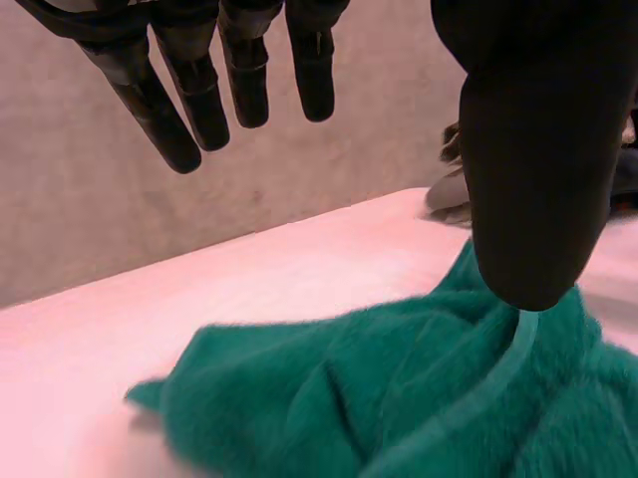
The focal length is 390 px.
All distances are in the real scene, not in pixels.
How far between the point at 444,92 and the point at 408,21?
205 mm

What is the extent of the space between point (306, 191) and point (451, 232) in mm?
332

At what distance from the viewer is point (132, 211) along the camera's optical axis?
0.630m

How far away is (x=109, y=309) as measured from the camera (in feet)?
1.602

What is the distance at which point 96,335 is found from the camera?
42.2 centimetres

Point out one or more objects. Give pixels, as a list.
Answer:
- cloth (330, 398)

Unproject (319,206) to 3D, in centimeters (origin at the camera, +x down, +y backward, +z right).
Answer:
(-7.7, -85.1, -0.1)

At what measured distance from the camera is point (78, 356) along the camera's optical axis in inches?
15.14

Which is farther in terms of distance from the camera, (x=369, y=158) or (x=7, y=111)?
(x=369, y=158)

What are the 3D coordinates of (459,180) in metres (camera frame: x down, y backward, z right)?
(-0.102, -0.642, 0.229)

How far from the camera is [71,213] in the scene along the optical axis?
58.1 cm

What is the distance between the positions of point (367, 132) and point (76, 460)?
30.97 inches

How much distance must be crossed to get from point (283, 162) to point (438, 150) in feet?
1.551

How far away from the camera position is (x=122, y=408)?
0.980ft

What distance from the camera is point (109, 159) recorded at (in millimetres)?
595

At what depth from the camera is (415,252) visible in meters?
0.542

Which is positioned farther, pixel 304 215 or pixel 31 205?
pixel 304 215
